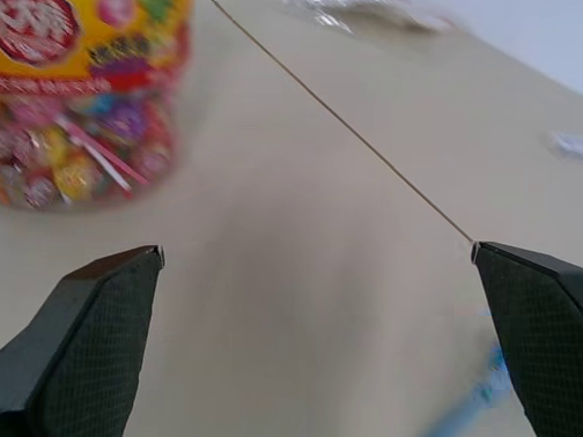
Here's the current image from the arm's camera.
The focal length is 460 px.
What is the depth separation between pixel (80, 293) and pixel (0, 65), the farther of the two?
122 mm
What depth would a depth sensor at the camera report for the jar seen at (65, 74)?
203 mm
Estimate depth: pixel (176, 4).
214 mm
